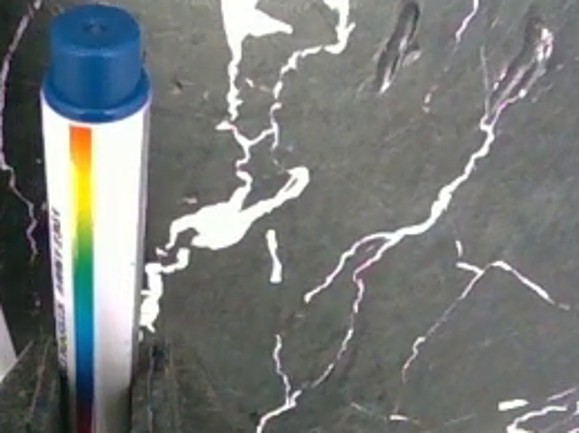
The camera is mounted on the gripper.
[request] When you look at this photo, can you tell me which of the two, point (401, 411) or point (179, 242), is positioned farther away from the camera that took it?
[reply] Of the pair point (401, 411) and point (179, 242), the one farther out is point (401, 411).
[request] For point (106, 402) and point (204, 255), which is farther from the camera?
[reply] In this photo, of point (106, 402) and point (204, 255), the more distant one is point (204, 255).
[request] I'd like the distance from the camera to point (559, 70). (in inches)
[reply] The camera sees point (559, 70) at a depth of 6.0 inches.
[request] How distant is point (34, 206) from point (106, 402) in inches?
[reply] From point (106, 402) to point (34, 206) it is 1.2 inches.
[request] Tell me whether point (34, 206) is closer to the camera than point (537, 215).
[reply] Yes
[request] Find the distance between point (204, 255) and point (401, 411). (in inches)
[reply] Measured point to point, point (204, 255) and point (401, 411) are 2.5 inches apart.
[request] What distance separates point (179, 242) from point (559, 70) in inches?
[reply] Point (179, 242) and point (559, 70) sit about 2.5 inches from each other.
